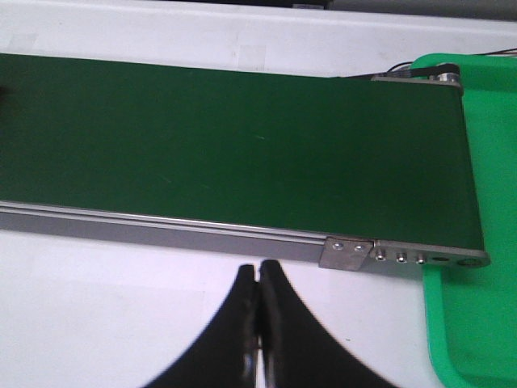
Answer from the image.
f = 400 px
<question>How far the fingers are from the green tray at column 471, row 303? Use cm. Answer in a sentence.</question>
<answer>The distance separating the green tray at column 471, row 303 from the fingertips is 27.9 centimeters.</answer>
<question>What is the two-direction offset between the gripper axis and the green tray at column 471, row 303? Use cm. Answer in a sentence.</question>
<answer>The in-plane displacement from the gripper axis to the green tray at column 471, row 303 amounts to 17.1 centimeters right and 13.4 centimeters down.</answer>
